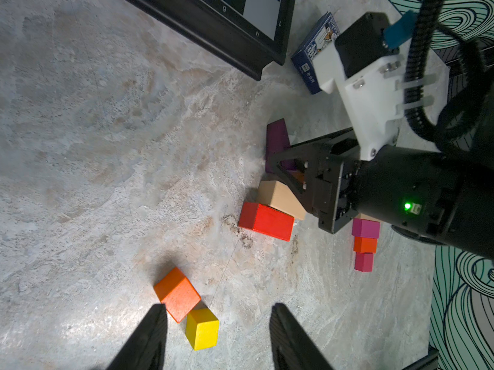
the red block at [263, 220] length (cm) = 6.5
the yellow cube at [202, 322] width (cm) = 3.3
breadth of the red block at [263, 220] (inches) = 1.1
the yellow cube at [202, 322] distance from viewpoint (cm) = 20.9
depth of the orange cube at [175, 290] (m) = 0.190
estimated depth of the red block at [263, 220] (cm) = 24.1
